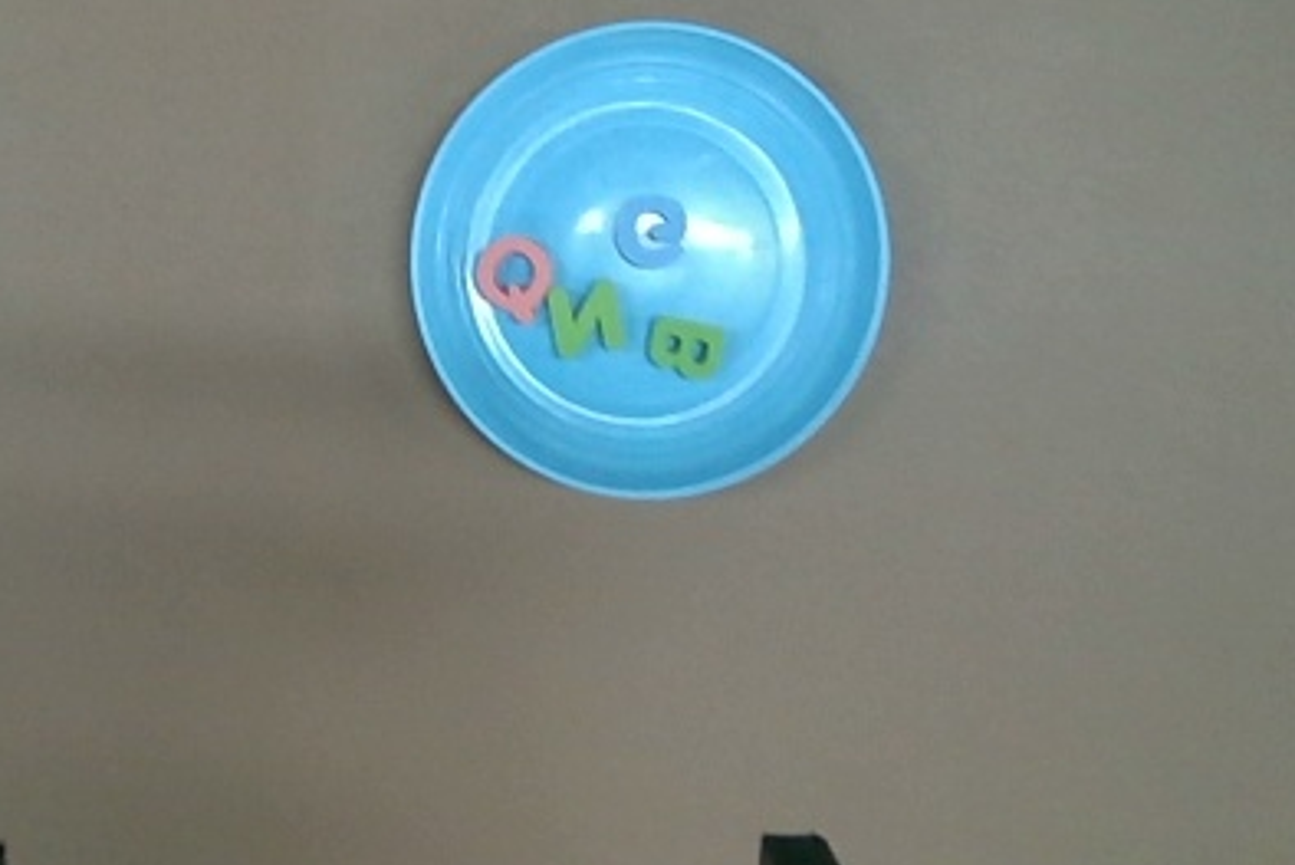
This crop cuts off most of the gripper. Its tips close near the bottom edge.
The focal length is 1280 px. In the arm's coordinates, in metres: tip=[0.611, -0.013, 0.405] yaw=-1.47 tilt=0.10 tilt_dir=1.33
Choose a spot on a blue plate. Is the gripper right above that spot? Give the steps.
Blue plate: at (645, 245)
Going straight down, the gripper lands at: (519, 461)
Error right in the image ≈ 0.054 m
Error up in the image ≈ 0.092 m
Image right, in the arm's axes = (cos(yaw), sin(yaw)) = (cos(-1.47), sin(-1.47)) = (0.101, -0.995)
Image up, in the arm's axes = (-sin(yaw), cos(yaw)) = (0.995, 0.101)
Move = error right × image right + error up × image up = 0.054 × (0.101, -0.995) + 0.092 × (0.995, 0.101) = (0.097, -0.044) m
Goal = tip + move = (0.611, -0.013) + (0.097, -0.044) = (0.708, -0.057) m
Distance to move = √(0.097² + (-0.044)²) = 0.107 m
Lined up (within 0.02 m)? 0.107 ≥ 0.02, so no
